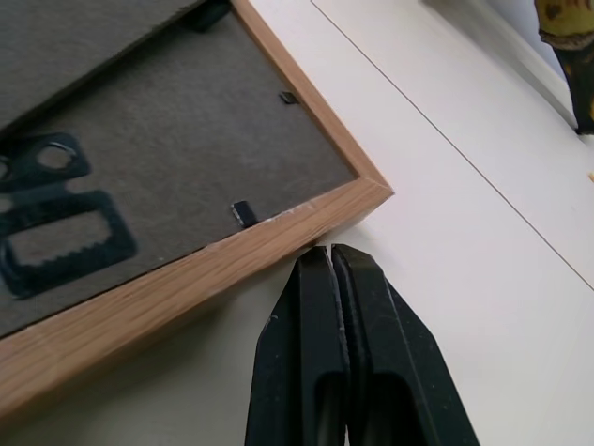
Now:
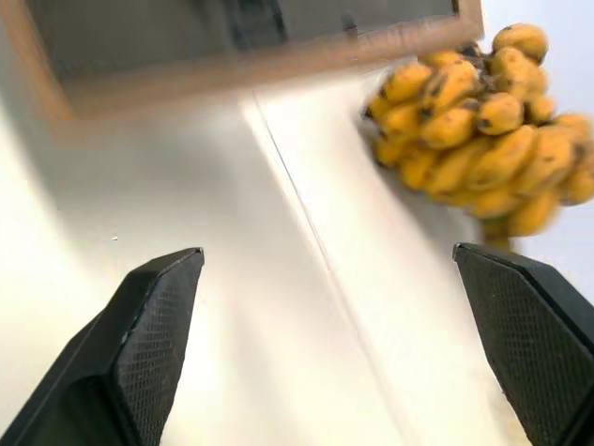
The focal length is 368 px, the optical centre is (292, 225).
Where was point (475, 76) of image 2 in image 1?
out of view
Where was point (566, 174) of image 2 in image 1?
out of view
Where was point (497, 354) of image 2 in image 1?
on the gripper
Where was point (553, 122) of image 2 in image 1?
out of view
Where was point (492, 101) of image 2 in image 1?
out of view
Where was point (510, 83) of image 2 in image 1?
out of view
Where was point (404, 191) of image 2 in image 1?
out of view
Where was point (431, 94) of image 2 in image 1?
out of view
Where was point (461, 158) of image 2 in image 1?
out of view
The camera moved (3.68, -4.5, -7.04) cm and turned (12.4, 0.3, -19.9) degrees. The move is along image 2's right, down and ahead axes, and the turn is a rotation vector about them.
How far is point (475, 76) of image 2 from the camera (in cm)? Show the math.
In image 1: out of view, so can't triangulate
Depth by eye ≈ 35.4 cm
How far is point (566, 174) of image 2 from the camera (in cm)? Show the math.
In image 1: out of view, so can't triangulate
Depth by eye ≈ 34.8 cm
